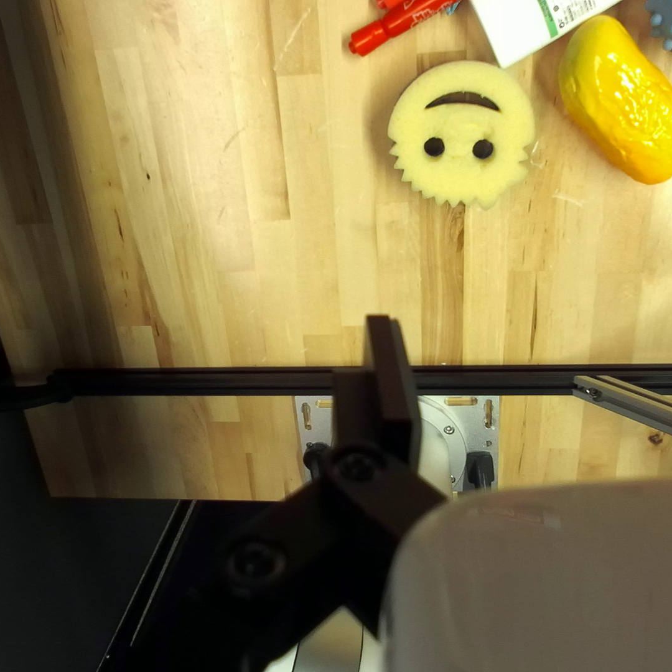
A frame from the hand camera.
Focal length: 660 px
Operator: Is a finger opening of 6.3 inches wide enough for the yellow smiley sponge?
[1] Yes
[2] No
Robot: [1]
Operator: Picture the camera frozen in place: which way must the yellow smiley sponge move to reach the horizontal centre of the image?
[1] left
[2] right
Robot: [1]
Operator: Measured from the camera's view, what's the offset of the yellow smiley sponge located at (462, 120) from the white container located at (524, 31) in left/right, up/down and forward/back?
[1] right by 1.4 inches, down by 2.0 inches, forward by 1.0 inches
[2] right by 1.4 inches, up by 2.0 inches, forward by 1.0 inches
[3] left by 1.4 inches, down by 2.0 inches, forward by 1.0 inches
[4] left by 1.4 inches, up by 2.0 inches, forward by 1.0 inches
Robot: [3]
